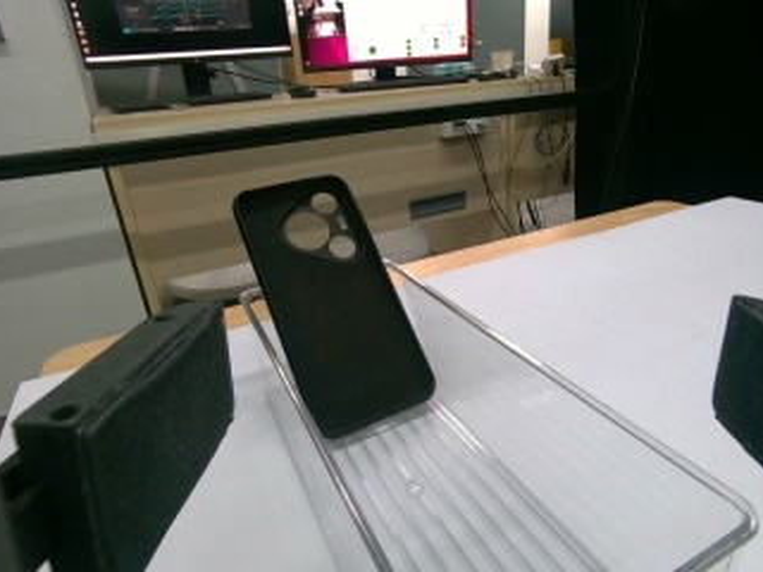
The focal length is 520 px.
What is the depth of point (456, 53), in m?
1.851
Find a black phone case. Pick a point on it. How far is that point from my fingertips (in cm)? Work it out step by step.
Where the fingertips would meet: pixel (463, 315), depth ≈ 11.2 cm
Black phone case: pixel (335, 306), depth ≈ 31.9 cm
Ahead = object depth - fingertip depth = 31.9 - 11.2 = 20.7 cm
Right of the fingertips ≈ -6.0 cm
Down from the fingertips ≈ 0.7 cm
Total distance = sqrt(ahead^2 + right^2 + down^2) = sqrt(20.7^2 + (-6.0)^2 + 0.7^2) = 21.6 cm
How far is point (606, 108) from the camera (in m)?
1.487
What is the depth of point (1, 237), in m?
1.159
